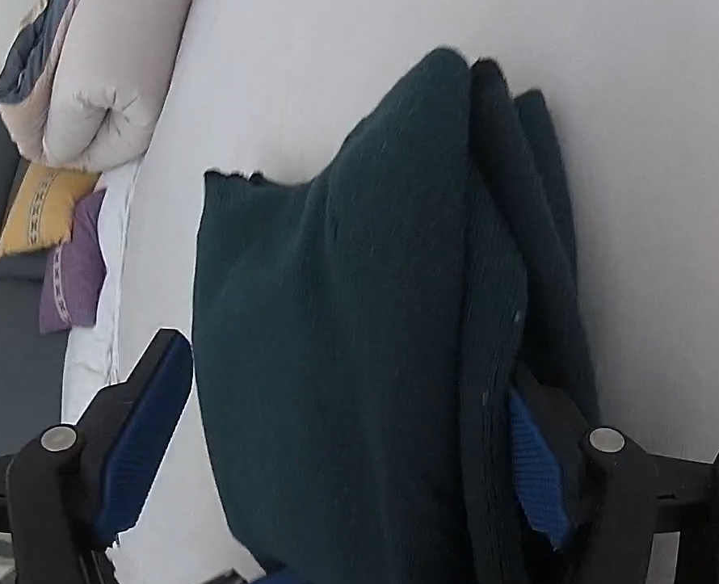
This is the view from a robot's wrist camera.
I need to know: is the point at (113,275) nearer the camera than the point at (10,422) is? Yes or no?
yes
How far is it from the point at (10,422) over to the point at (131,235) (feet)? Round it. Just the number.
4
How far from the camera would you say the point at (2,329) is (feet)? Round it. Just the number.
6
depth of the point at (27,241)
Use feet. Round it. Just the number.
5
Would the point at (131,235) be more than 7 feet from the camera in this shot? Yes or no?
no
